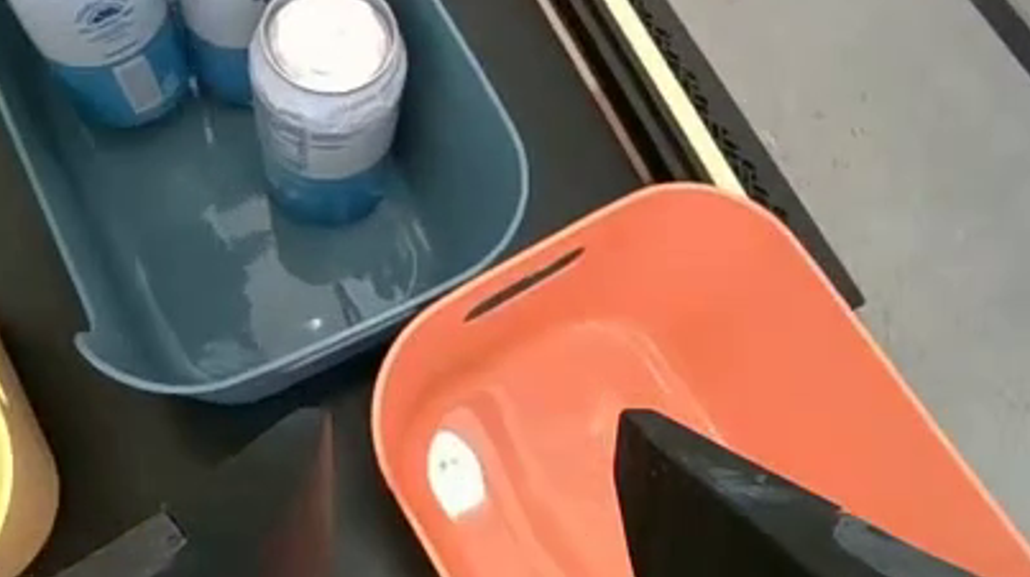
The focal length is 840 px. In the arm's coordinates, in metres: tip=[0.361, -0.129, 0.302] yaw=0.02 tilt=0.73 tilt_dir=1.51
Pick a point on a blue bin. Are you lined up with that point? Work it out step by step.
Blue bin: at (430, 146)
Spot straight below the gripper: (368, 574)
Offset right in the picture ≈ 0.025 m
Offset up in the picture ≈ 0.191 m
Picture right, in the arm's axes = (cos(yaw), sin(yaw)) = (cos(0.02), sin(0.02)) = (1.000, 0.020)
Picture up, in the arm's axes = (-sin(yaw), cos(yaw)) = (-0.020, 1.000)
Move = offset right × picture right + offset up × picture up = 0.025 × (1.000, 0.020) + 0.191 × (-0.020, 1.000) = (0.021, 0.192) m
Goal = tip + move = (0.361, -0.129) + (0.021, 0.192) = (0.382, 0.063) m
Length of the move = √(0.021² + 0.192²) = 0.193 m
Lined up (within 0.02 m)? 0.193 ≥ 0.02, so no
